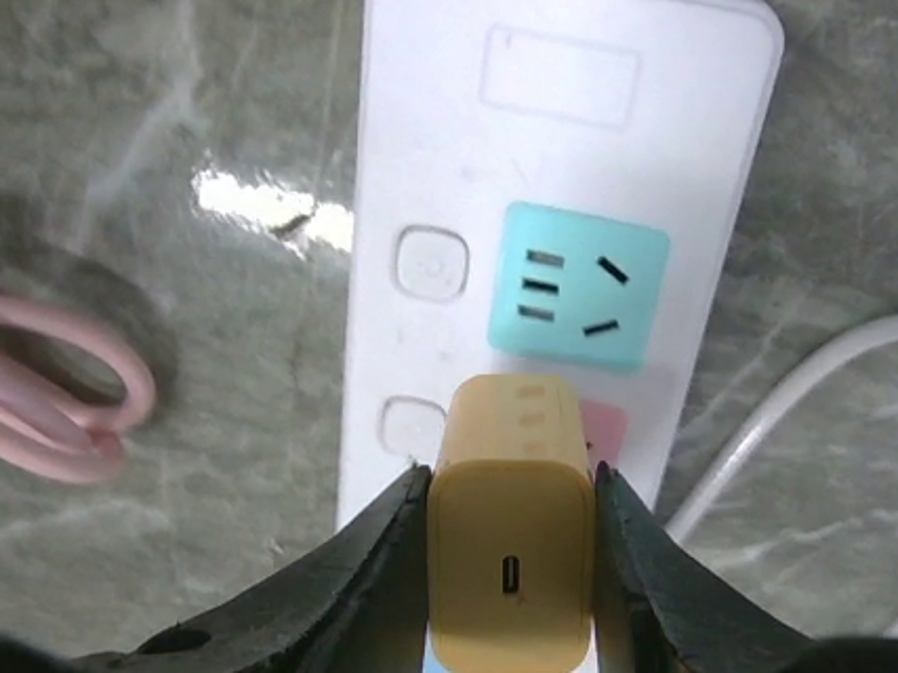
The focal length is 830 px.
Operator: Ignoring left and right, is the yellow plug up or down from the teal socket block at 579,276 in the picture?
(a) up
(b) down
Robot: (b)
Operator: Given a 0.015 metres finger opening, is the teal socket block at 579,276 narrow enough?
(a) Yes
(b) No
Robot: (b)
